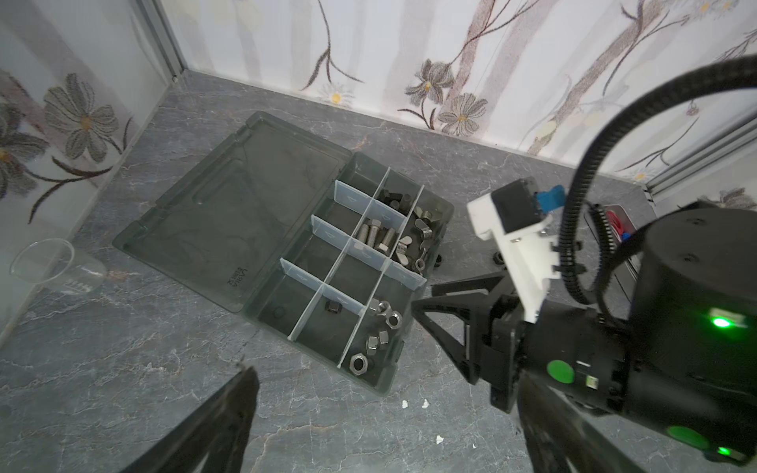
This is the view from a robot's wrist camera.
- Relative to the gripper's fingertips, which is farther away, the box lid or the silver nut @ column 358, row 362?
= box lid
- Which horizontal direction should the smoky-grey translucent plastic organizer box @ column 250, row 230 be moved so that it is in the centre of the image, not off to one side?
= right
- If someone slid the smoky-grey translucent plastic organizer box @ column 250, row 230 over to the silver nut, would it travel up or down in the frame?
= down
